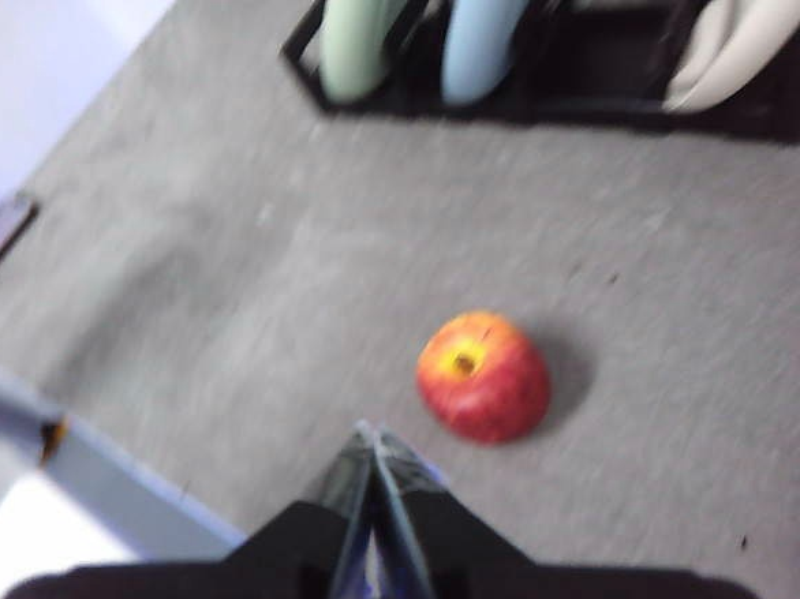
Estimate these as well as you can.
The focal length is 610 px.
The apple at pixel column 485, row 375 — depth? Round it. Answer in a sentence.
It's about 32 cm away.

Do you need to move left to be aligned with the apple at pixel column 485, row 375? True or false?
False

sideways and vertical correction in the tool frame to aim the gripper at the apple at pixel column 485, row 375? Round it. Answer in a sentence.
Move the gripper 6 cm to the right and 7 cm down.

